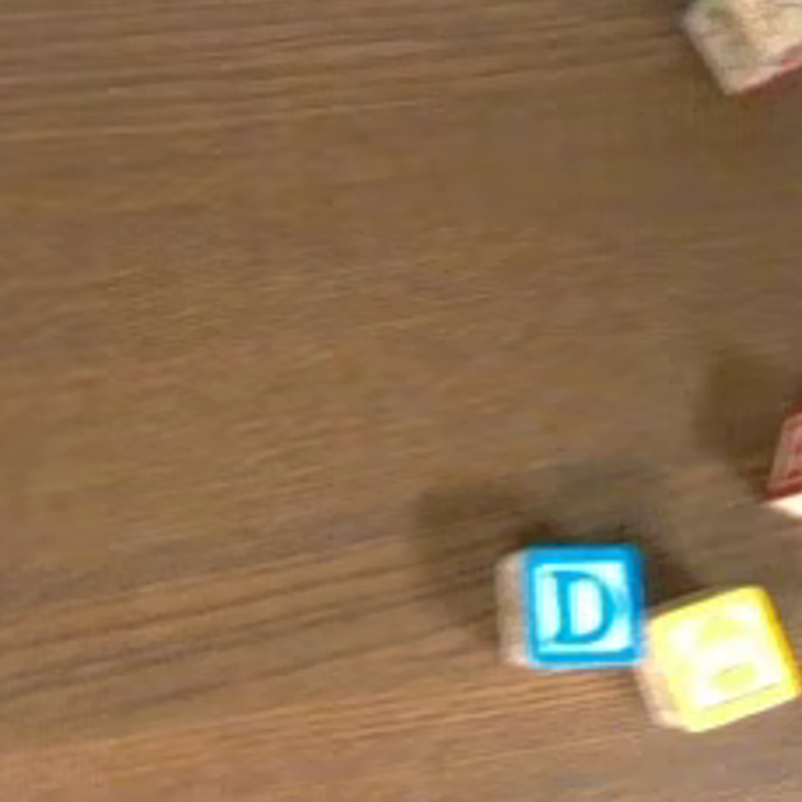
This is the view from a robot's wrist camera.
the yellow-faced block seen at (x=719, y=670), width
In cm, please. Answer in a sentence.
To grasp the yellow-faced block seen at (x=719, y=670), the gripper must open about 4.0 cm.
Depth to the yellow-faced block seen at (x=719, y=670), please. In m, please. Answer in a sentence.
The yellow-faced block seen at (x=719, y=670) sits 0.297 m from the camera.
